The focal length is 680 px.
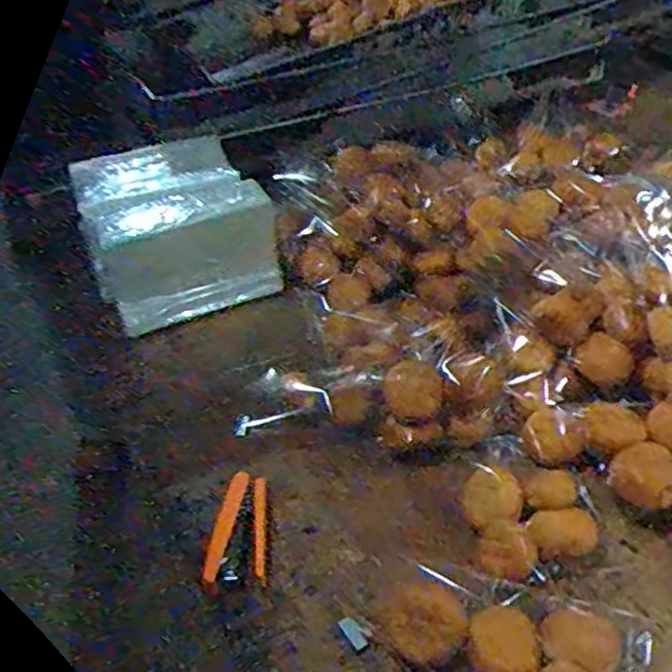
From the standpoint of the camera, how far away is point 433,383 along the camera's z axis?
1.932 feet

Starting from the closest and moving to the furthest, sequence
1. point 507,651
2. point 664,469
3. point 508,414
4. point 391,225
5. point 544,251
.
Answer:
1. point 507,651
2. point 664,469
3. point 508,414
4. point 544,251
5. point 391,225

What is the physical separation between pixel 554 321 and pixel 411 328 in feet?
0.450

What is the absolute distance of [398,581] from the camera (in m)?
0.485

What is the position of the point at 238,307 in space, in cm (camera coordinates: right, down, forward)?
(-11.4, -3.4, 79.8)

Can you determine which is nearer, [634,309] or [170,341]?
[634,309]

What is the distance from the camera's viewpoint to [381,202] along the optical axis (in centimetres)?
75.8

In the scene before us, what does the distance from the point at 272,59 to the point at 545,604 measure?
49.6 cm

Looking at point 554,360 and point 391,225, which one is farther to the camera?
point 391,225

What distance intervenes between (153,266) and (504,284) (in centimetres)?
38.0

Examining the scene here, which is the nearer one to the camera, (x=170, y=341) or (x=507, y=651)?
(x=507, y=651)

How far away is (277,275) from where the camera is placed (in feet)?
2.644

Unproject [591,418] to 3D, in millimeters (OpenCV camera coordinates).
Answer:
(212, 68, 565)

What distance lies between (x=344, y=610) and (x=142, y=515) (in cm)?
18.1

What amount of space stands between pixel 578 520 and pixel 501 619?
0.345 feet

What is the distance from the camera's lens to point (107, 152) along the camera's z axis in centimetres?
85.4

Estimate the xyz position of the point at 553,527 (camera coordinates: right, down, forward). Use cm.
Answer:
(16.0, 14.1, 50.2)

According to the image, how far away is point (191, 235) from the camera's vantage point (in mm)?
759

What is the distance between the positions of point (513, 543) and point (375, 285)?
376 mm

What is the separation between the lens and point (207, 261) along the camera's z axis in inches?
31.03

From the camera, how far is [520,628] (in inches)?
17.48

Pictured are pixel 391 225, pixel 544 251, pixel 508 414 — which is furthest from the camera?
pixel 391 225

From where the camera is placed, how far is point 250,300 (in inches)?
31.75
